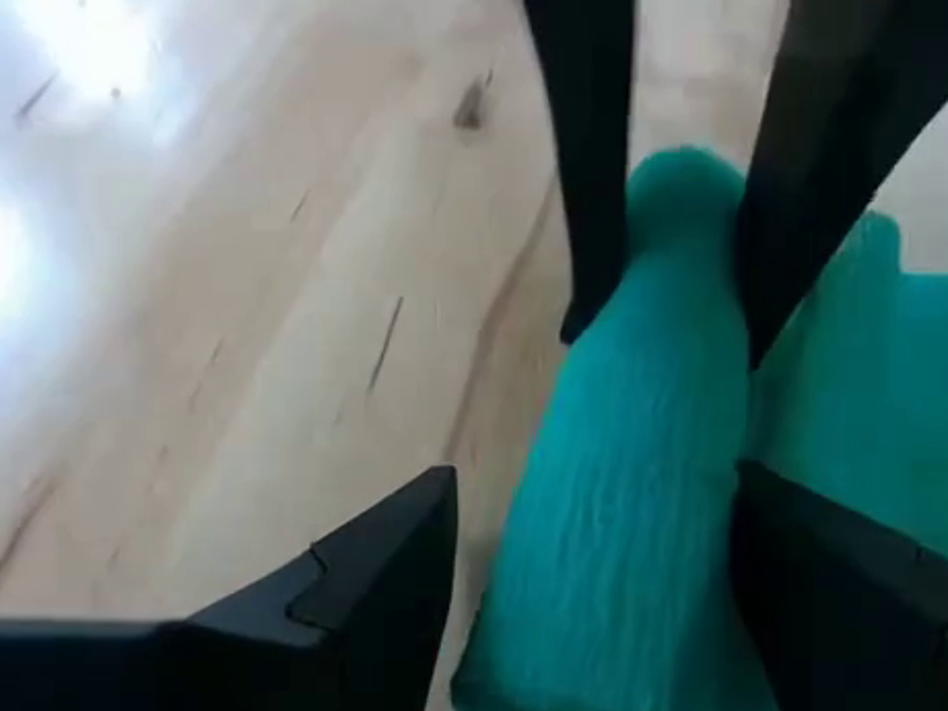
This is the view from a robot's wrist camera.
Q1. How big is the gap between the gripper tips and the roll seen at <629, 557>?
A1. 22 millimeters

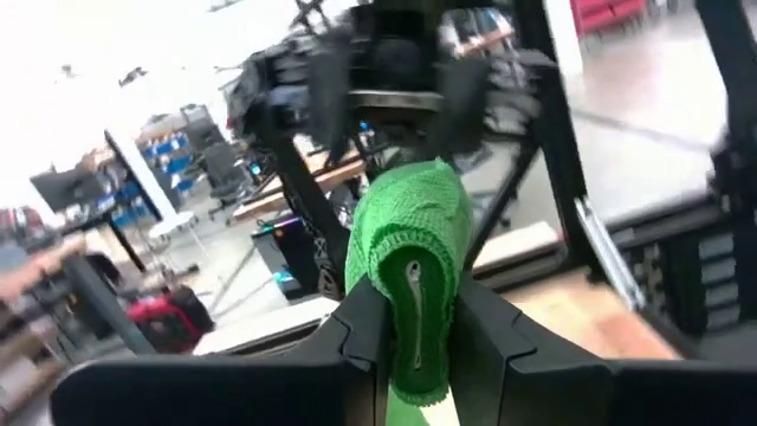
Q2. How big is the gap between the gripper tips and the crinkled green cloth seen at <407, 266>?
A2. 26 millimeters

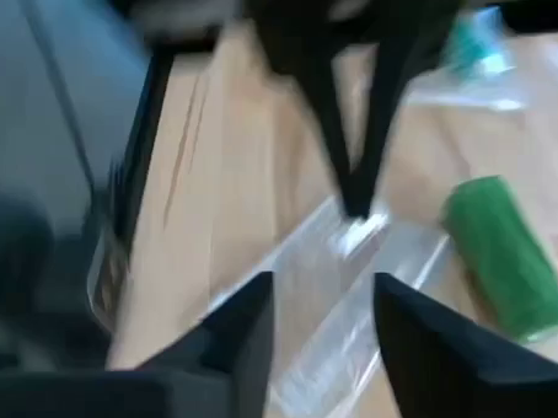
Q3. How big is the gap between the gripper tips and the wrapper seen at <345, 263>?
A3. 175 millimeters

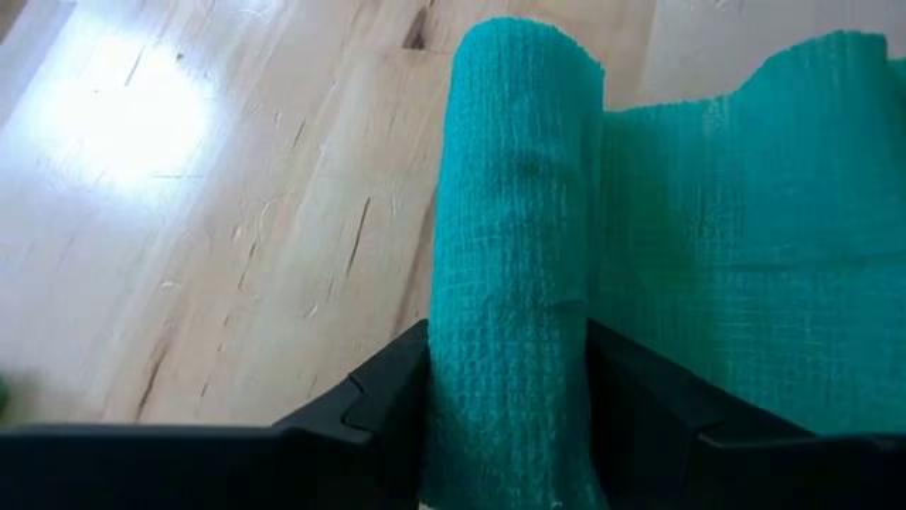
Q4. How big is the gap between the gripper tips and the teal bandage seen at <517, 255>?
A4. 31 millimeters

